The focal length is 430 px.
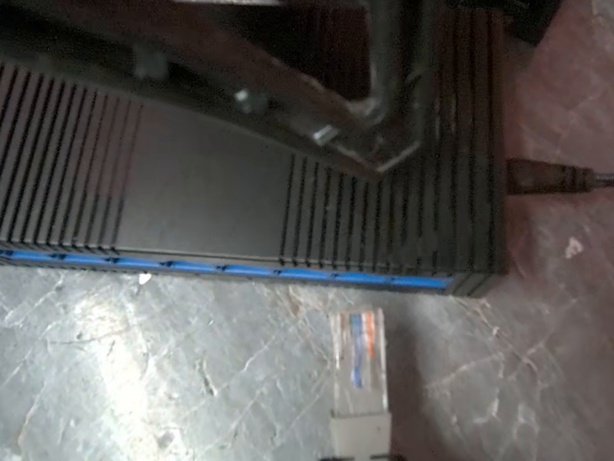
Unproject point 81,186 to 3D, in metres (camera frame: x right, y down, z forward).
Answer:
(-0.054, -0.010, 0.112)

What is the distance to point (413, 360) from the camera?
113mm

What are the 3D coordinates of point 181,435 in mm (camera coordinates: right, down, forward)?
(-32, 51, 116)

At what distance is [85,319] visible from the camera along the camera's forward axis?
0.129 metres

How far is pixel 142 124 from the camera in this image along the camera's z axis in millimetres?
115

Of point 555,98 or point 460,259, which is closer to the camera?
point 460,259

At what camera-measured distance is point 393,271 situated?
96 millimetres

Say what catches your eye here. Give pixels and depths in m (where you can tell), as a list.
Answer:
- clear plastic network plug (358, 358)
- thin black power lead (543, 178): 0.111 m
- grey marbled table (14, 431): 0.123 m
- black ribbed rectangular switch (206, 186): 0.108 m
- blue port strip (213, 269)

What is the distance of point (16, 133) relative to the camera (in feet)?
0.389

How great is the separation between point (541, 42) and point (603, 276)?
7.3 centimetres

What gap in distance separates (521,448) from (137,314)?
0.109 m

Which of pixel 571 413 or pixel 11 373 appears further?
pixel 11 373

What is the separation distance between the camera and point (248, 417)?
115 mm

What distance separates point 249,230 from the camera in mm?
103

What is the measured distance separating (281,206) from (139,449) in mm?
71

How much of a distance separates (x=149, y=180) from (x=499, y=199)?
8.4cm

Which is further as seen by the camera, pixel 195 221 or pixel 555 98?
pixel 555 98

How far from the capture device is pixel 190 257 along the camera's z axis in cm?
10.5
